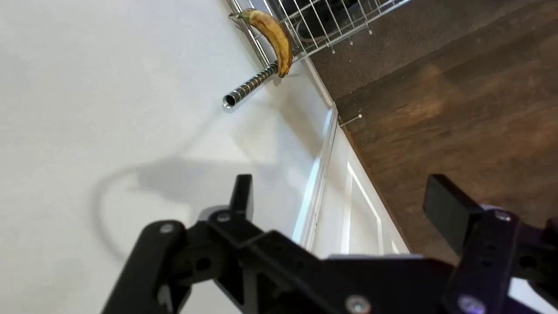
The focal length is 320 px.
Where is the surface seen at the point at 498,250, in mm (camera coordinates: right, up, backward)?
(62, -26, -91)

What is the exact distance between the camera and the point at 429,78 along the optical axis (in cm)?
139.1

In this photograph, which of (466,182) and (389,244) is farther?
(466,182)

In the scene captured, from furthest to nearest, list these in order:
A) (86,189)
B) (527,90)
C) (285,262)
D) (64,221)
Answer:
(527,90) > (86,189) > (64,221) > (285,262)

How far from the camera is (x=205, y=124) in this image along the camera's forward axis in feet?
1.710

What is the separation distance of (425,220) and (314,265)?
1817 millimetres

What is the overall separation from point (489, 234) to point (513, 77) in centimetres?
155.0

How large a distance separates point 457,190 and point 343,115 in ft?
4.764

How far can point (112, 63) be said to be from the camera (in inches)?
15.56

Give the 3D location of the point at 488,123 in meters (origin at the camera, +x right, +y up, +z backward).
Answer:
(0.921, 0.154, -1.420)

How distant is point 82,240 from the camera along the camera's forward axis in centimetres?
27.3

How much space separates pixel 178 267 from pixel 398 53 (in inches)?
57.51

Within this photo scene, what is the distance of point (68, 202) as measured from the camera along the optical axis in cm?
27.8

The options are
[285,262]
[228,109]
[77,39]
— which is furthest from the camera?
[228,109]

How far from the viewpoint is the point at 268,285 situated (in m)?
0.099

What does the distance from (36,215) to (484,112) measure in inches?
62.97

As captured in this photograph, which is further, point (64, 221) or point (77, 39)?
point (77, 39)

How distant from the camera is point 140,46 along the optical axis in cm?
45.5

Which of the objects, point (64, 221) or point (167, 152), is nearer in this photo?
point (64, 221)

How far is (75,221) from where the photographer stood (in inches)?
10.84

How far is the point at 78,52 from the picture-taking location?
357 mm

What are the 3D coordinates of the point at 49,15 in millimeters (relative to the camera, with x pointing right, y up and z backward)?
(-249, 153, -344)

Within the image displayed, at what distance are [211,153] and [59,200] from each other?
0.247 meters
